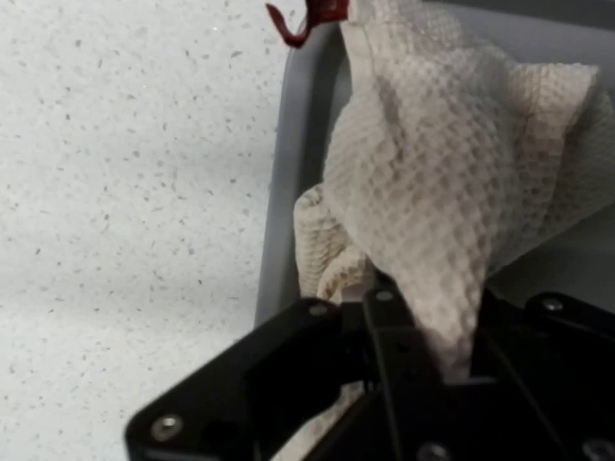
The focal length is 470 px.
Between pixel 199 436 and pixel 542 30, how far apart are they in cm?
18.7

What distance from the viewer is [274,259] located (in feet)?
0.667

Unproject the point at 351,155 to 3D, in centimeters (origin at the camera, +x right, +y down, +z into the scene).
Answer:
(1.3, -2.2, 14.1)

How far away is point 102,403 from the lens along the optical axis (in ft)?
0.865

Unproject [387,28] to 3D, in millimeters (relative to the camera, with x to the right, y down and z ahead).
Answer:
(26, -64, 148)

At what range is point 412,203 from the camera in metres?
0.126

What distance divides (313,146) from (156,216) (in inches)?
3.24

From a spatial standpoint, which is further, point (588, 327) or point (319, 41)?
point (319, 41)

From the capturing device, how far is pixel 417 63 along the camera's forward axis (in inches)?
5.51

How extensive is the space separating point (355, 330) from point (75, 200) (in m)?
0.159

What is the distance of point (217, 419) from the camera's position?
0.284ft

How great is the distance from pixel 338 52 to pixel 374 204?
0.266 ft

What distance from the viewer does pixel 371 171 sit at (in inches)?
5.20

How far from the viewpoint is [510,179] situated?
0.125m

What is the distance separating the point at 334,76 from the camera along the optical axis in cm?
18.7

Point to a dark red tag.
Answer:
(327, 10)

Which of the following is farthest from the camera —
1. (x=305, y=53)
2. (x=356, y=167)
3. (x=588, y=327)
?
(x=305, y=53)

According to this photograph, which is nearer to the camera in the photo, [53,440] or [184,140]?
[184,140]
